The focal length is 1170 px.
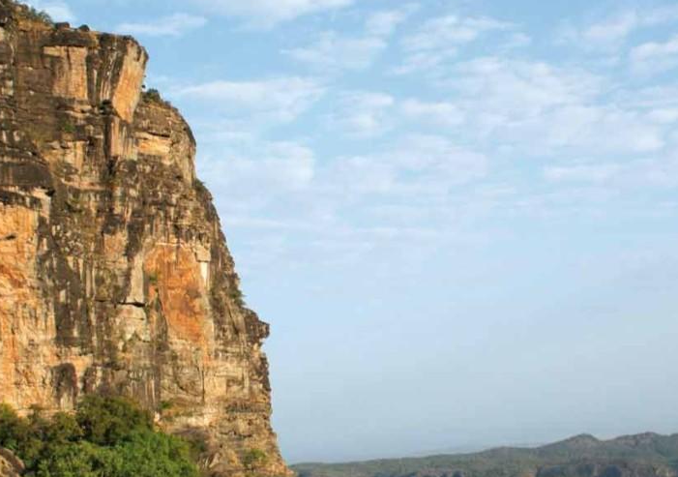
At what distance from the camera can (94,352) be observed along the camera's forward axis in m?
53.1

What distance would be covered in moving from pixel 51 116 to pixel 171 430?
16103 millimetres

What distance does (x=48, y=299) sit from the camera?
51.1 meters

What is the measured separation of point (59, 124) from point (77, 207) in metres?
3.98

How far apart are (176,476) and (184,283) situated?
1356 centimetres

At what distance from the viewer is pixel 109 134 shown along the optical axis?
55.7 meters

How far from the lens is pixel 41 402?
49.9 meters

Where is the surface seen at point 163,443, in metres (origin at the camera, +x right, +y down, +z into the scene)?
(-7.77, 9.10, 51.59)

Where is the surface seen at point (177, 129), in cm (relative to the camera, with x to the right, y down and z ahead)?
(-869, -587, 6267)

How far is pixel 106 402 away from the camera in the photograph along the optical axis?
170 feet

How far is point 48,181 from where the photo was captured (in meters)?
51.3

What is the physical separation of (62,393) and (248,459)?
1149 cm

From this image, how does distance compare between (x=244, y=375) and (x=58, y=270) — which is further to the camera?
(x=244, y=375)

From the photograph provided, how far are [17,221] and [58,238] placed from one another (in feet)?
7.75

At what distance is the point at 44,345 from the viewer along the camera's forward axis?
50.9 metres

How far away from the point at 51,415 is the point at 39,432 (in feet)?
5.50

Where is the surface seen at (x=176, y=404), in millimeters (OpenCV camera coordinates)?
(-8084, 8277, 57849)

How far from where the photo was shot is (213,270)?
210ft

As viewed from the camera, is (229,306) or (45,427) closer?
(45,427)

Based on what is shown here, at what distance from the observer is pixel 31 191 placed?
50584 millimetres

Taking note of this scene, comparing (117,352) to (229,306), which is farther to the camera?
(229,306)
